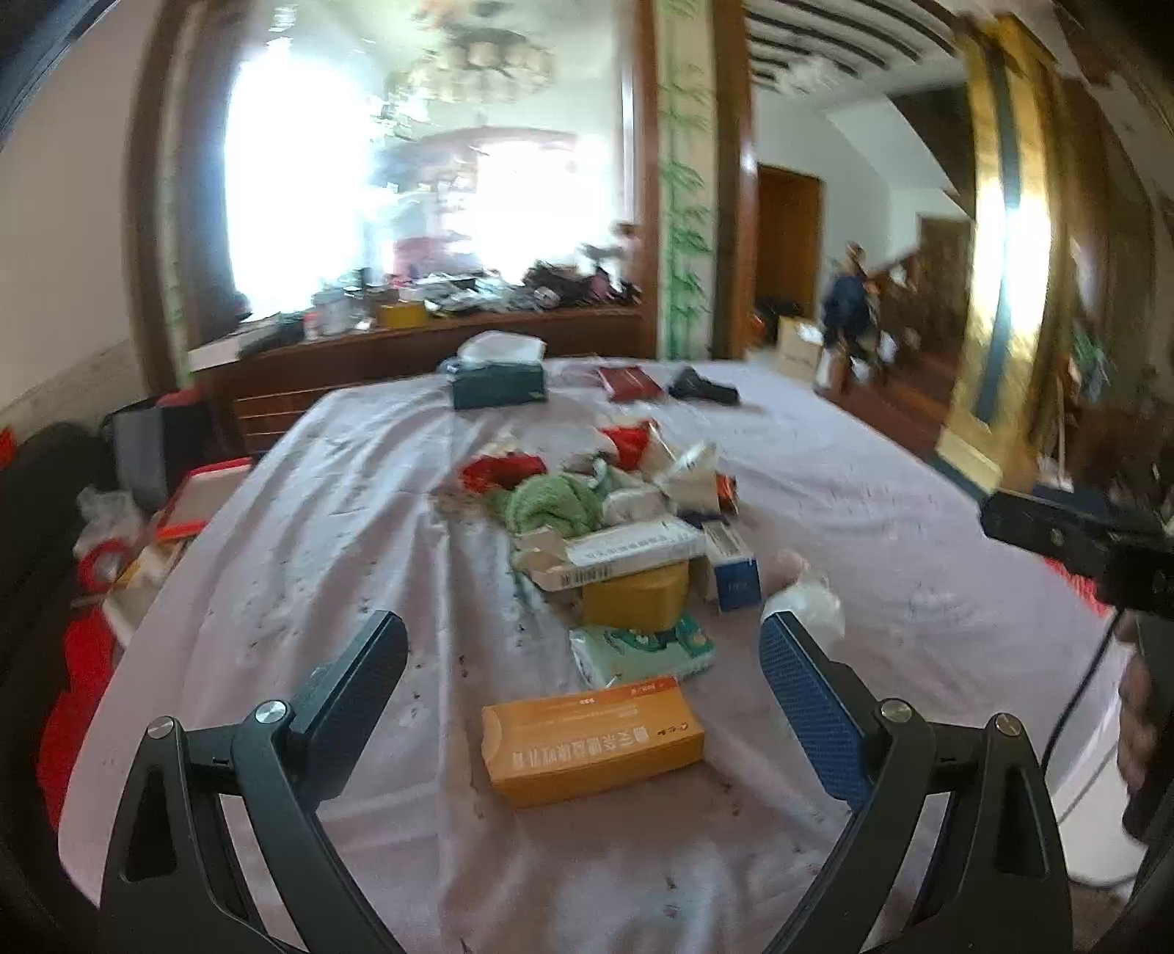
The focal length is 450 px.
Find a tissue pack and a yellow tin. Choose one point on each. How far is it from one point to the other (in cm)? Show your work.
Tissue pack: pixel (641, 649), depth ~ 25.5 cm
Yellow tin: pixel (635, 599), depth ~ 26.9 cm
Difference across the image ~ 2.9 cm
Depth difference = 26.9 - 25.5 = 1.4 cm
Straight-line distance = sqrt(difference across the image**2 + depth difference**2) = sqrt(2.9**2 + 1.4**2) = 3.2 cm
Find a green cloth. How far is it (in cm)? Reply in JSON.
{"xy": [551, 502], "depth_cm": 33.3}
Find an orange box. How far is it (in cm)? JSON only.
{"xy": [591, 740], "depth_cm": 18.9}
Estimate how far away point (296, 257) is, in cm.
110.9
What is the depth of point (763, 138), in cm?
347.5
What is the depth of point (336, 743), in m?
0.066
